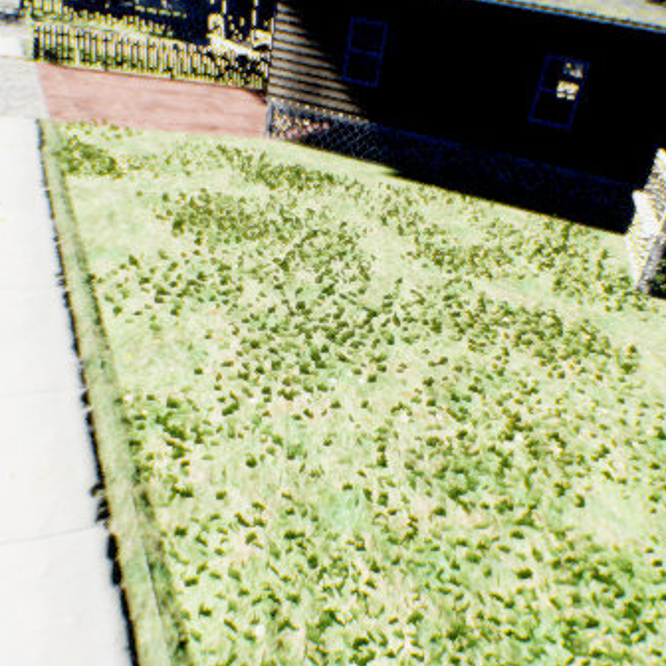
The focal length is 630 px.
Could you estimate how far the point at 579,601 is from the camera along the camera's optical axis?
487 cm

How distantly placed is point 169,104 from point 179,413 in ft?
55.0

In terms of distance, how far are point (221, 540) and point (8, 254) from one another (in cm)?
551

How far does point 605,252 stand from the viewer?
13277 mm

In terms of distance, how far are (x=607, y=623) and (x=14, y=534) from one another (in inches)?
168

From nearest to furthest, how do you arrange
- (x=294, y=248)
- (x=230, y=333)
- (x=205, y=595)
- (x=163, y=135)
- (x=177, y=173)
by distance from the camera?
(x=205, y=595) → (x=230, y=333) → (x=294, y=248) → (x=177, y=173) → (x=163, y=135)

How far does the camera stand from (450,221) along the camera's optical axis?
13686 mm

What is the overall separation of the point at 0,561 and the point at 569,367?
6802 mm

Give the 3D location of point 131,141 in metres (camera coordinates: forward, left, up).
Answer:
(15.04, 4.82, 4.62)

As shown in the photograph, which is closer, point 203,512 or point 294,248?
point 203,512

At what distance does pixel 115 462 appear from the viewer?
17.1 feet

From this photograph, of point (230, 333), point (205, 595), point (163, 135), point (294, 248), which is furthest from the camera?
point (163, 135)

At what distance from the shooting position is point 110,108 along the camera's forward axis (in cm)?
1805

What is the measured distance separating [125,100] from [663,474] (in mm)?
18477

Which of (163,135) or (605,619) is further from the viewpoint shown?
(163,135)

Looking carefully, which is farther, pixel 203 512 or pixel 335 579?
pixel 203 512

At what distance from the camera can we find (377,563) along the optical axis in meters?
4.89

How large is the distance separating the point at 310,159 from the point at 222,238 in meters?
7.06

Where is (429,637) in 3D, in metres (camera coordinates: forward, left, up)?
(4.40, -0.65, -2.06)

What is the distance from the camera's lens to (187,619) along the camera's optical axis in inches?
166

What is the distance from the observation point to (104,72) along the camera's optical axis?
23663mm

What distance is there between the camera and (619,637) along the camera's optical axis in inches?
184

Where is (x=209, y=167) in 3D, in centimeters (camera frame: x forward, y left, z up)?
(1404, 277, 373)
